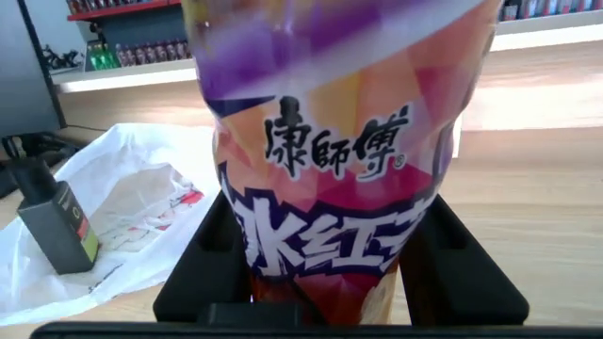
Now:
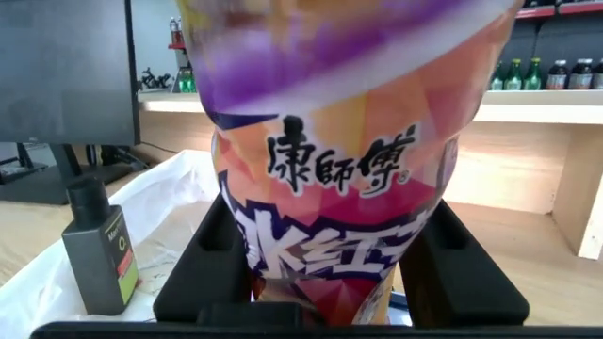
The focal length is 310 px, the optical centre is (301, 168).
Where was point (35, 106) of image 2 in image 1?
out of view
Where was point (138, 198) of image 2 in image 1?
[81, 174]
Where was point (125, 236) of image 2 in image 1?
[78, 207]
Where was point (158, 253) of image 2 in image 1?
[112, 220]
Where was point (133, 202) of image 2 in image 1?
[77, 179]
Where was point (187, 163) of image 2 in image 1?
[122, 136]
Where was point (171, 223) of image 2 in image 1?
[118, 193]
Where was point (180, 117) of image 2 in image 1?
[103, 95]
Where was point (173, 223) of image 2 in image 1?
[120, 193]
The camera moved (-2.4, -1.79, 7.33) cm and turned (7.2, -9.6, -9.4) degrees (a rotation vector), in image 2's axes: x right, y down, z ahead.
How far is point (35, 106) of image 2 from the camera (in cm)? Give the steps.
Match in image 1: out of view, so can't triangulate
Depth ≈ 61.1 cm
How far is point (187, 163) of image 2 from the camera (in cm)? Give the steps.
Match in image 1: (122, 136)
Lens distortion: small
Without the rotation = (122, 136) rotated by (-7.2, 9.6, 9.4) degrees = (191, 154)
Parallax in y = 154 - 163 = -9 px, too small to triangulate
Depth ≈ 43.9 cm
